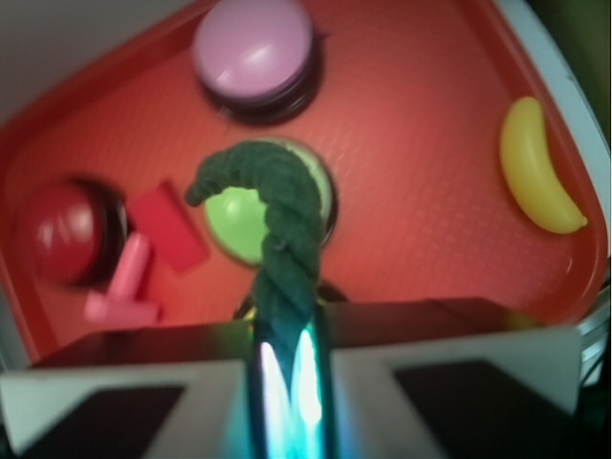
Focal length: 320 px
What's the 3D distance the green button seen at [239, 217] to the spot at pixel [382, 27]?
Somewhere around 16cm.
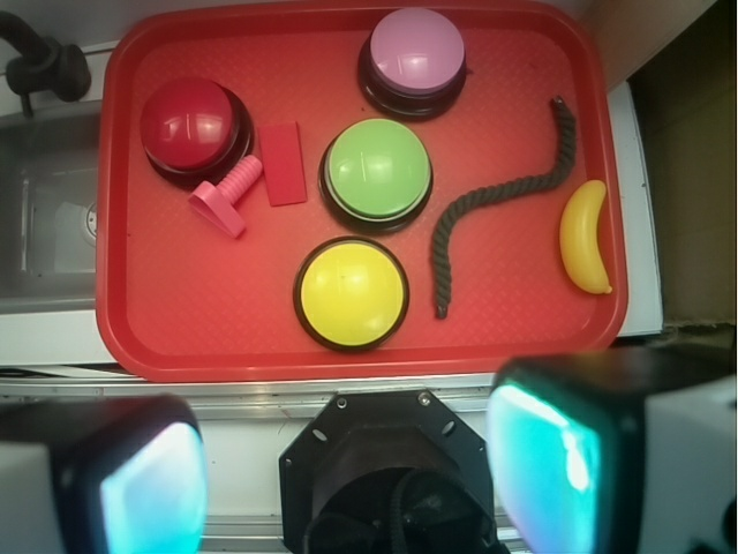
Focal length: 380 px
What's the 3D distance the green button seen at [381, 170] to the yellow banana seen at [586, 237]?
Somewhere around 16cm.
